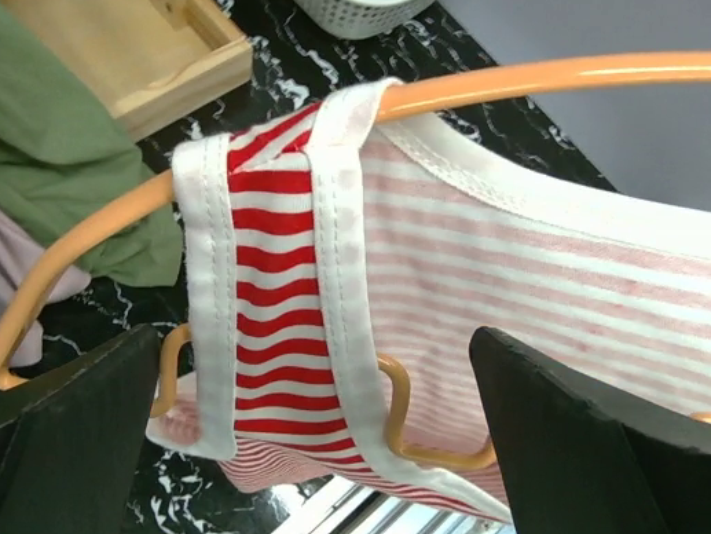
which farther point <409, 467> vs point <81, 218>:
point <81, 218>
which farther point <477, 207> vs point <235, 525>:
point <235, 525>
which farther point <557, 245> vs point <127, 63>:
point <127, 63>
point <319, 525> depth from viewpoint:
18.0 inches
